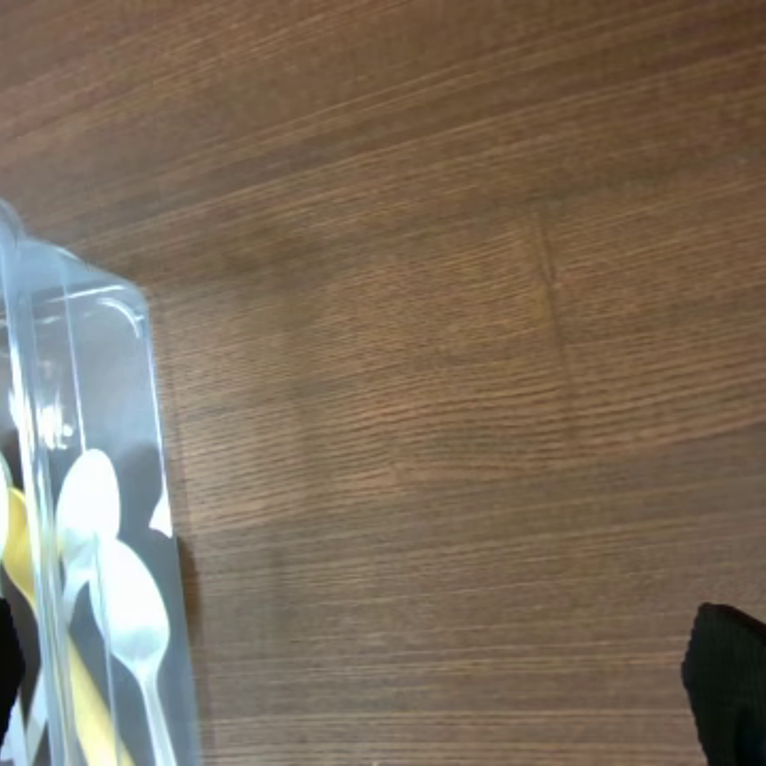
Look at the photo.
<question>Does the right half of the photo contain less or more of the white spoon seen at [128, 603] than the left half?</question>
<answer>less</answer>
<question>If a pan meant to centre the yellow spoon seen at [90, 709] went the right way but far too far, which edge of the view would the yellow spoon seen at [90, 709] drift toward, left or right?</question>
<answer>right</answer>
